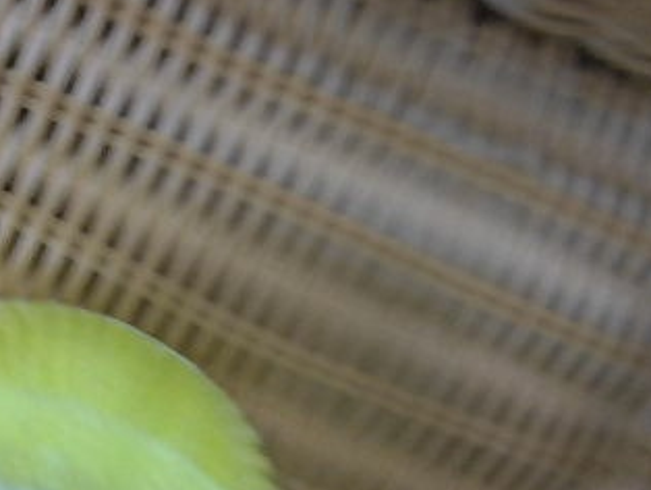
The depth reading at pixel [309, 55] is 19.5 centimeters.
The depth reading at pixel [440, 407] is 20.5 centimeters.
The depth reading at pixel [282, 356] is 20.1 centimeters.
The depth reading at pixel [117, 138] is 19.5 centimeters.
